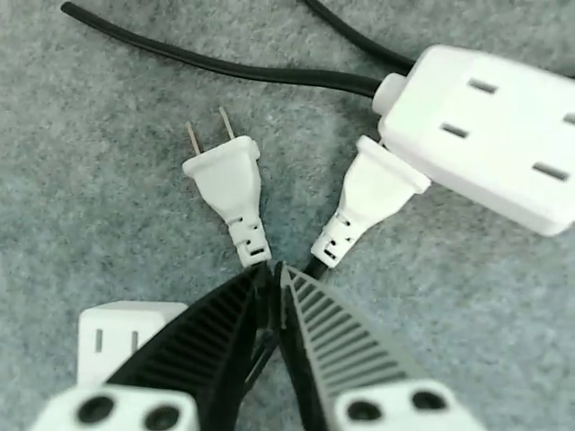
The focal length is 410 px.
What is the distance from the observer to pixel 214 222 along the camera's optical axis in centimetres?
15.5

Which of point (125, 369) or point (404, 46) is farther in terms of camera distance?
point (404, 46)

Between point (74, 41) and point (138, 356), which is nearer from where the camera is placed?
point (138, 356)

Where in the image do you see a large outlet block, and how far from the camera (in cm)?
(485, 135), 10.5 cm

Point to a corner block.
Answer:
[118, 337]

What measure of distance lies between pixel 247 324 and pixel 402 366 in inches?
1.68

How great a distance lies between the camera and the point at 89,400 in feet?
0.243

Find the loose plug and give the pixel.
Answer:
[225,180]

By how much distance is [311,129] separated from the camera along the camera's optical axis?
0.148 m

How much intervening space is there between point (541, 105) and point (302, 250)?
0.276ft

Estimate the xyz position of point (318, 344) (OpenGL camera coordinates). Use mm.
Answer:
(9, -30, -93)

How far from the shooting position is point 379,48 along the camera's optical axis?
5.44 inches

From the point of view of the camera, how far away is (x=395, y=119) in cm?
11.6

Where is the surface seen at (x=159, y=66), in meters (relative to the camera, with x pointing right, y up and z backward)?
(-0.047, 0.056, -0.159)

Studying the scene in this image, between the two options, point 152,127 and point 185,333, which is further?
point 152,127

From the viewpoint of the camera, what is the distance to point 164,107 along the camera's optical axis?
15.9cm

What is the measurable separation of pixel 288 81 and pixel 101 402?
0.374 feet

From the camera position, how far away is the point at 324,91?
147mm

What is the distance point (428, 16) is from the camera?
0.137 metres
